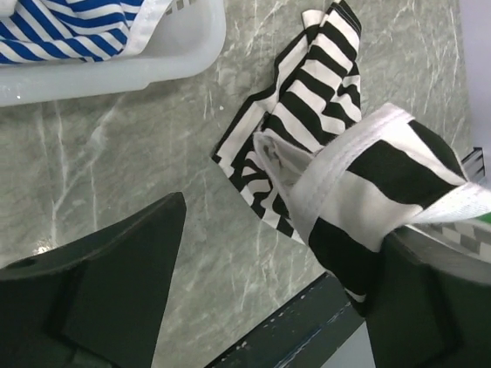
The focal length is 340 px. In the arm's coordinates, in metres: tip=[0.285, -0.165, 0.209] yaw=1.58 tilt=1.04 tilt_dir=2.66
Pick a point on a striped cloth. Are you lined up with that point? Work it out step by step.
Striped cloth: at (93, 5)
Spot straight below the gripper: (264, 201)
Offset right in the picture ≈ -0.053 m
Offset up in the picture ≈ 0.099 m
Picture right, in the arm's axes = (cos(yaw), sin(yaw)) = (cos(1.58), sin(1.58)) = (-0.009, 1.000)
Picture up, in the arm's axes = (-sin(yaw), cos(yaw)) = (-1.000, -0.009)
Move = offset right × picture right + offset up × picture up = -0.053 × (-0.009, 1.000) + 0.099 × (-1.000, -0.009) = (-0.099, -0.054) m
Goal = tip + move = (0.285, -0.165) + (-0.099, -0.054) = (0.186, -0.219) m
Length of the move = √((-0.099)² + (-0.054)²) = 0.113 m
Lined up (within 0.02 m)? 0.113 ≥ 0.02, so no
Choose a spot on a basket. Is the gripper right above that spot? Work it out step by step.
Basket: at (187, 41)
Spot straight below the gripper: (264, 201)
Offset right in the picture ≈ 0.009 m (measured parallel to the ground, though from here the point appears left of the landing spot)
Offset up in the picture ≈ 0.099 m
Picture right, in the arm's axes = (cos(yaw), sin(yaw)) = (cos(1.58), sin(1.58)) = (-0.009, 1.000)
Picture up, in the arm's axes = (-sin(yaw), cos(yaw)) = (-1.000, -0.009)
Move = offset right × picture right + offset up × picture up = 0.009 × (-0.009, 1.000) + 0.099 × (-1.000, -0.009) = (-0.099, 0.008) m
Goal = tip + move = (0.285, -0.165) + (-0.099, 0.008) = (0.186, -0.157) m
Length of the move = √((-0.099)² + 0.008²) = 0.099 m
Lined up (within 0.02 m)? 0.099 ≥ 0.02, so no
